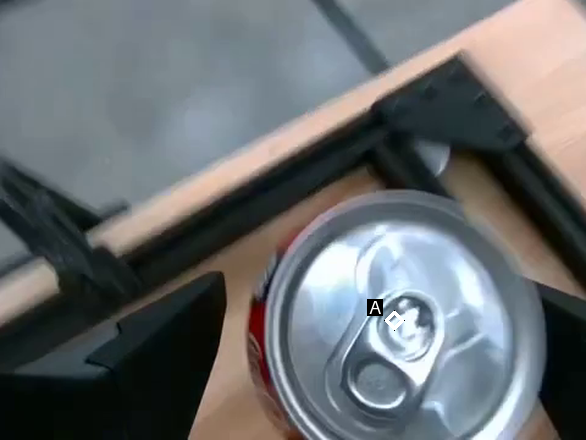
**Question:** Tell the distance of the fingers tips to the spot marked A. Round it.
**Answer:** 3 cm

